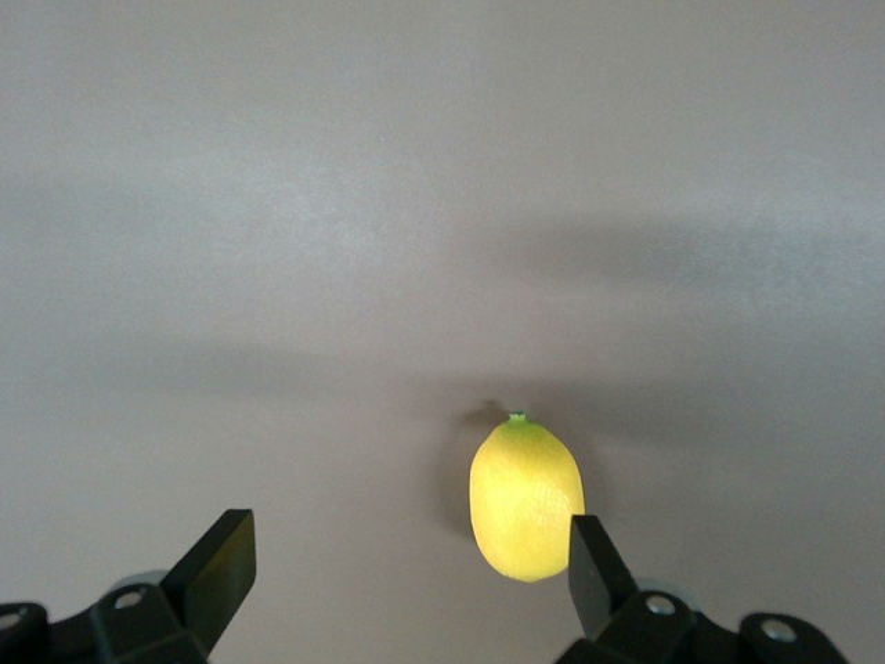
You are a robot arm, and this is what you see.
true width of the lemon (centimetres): 5.9
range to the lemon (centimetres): 27.2
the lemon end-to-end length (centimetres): 8.5
